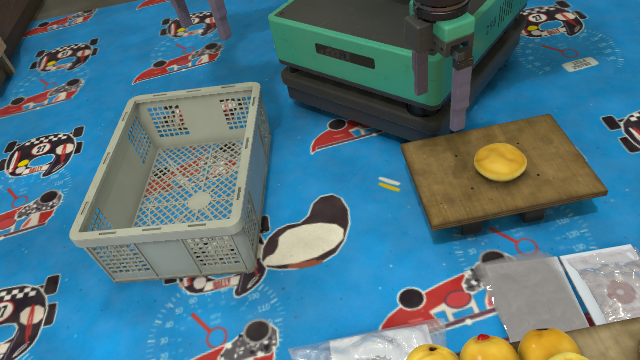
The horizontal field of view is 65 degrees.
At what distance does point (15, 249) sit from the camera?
102.7cm

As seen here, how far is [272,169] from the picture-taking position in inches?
42.50

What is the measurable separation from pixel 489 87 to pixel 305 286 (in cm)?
64.4

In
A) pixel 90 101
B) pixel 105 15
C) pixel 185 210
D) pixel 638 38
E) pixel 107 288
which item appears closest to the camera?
pixel 107 288

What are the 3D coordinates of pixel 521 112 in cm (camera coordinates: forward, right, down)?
(108.9, 43.3, -14.5)

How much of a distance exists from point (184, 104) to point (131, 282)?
39.4cm

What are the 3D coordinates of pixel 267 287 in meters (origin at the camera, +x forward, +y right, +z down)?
(0.875, -0.091, 0.185)

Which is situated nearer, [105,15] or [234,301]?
[234,301]

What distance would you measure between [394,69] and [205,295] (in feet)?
1.72

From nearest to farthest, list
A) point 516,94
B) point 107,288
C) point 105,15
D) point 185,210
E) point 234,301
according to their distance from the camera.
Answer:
1. point 234,301
2. point 107,288
3. point 185,210
4. point 516,94
5. point 105,15

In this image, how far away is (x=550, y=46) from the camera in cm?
123.8

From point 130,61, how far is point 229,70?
0.34 m

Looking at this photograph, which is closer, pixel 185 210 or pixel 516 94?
pixel 185 210

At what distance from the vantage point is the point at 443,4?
0.55 meters

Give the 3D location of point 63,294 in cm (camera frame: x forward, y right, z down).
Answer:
(92.9, -47.0, 21.0)

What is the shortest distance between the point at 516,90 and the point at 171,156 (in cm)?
79.6

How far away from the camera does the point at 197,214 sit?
1016mm

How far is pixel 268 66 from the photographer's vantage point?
1.36 m

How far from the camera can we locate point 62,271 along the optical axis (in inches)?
38.12

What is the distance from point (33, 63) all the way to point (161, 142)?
0.71m

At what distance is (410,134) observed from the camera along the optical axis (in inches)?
39.98

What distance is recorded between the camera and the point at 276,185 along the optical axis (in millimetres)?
1044
